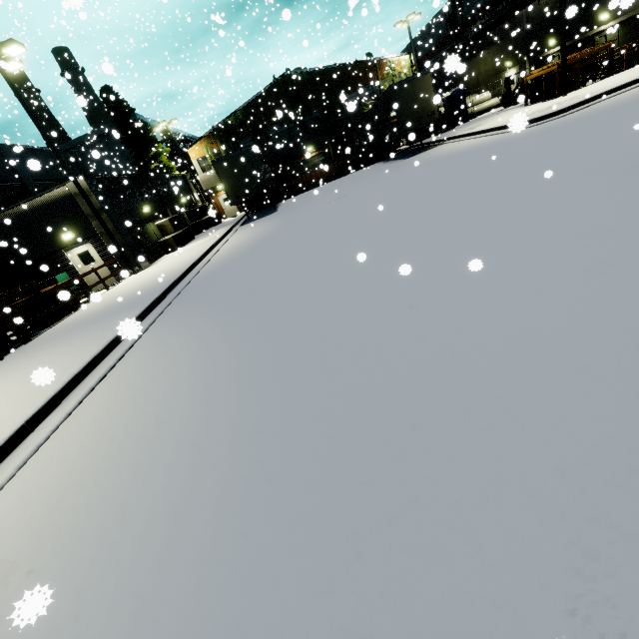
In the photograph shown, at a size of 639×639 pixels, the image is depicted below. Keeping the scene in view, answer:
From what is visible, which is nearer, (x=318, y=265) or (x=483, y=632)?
(x=483, y=632)

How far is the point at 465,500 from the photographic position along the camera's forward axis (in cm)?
187

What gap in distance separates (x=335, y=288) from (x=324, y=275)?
0.92 meters

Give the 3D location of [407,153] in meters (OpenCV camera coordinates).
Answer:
(6.85, -12.89, 24.78)

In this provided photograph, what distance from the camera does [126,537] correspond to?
250cm

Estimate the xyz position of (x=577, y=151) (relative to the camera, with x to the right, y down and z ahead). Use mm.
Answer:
(6156, -4013, 7621)

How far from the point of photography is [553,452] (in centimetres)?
193

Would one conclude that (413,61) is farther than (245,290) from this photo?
Yes

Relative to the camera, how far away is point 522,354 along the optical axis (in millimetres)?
2670

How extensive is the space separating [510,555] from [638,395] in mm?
1361

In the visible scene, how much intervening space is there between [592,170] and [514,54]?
32215 mm

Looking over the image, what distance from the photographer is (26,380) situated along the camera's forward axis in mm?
6527

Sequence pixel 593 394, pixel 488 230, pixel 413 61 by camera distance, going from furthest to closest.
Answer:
pixel 413 61, pixel 488 230, pixel 593 394

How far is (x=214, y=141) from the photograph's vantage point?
108 feet

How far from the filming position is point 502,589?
1.48 meters

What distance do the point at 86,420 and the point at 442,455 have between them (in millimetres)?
4822

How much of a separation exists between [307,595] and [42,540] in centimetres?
263

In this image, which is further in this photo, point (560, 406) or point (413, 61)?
point (413, 61)

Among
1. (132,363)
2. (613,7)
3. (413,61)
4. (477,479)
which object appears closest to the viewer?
(477,479)

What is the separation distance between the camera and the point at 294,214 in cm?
1711

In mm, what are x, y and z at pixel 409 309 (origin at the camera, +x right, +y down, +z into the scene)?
(1126, -131, 3980)

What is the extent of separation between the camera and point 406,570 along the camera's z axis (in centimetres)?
167

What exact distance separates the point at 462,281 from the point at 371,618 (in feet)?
11.8
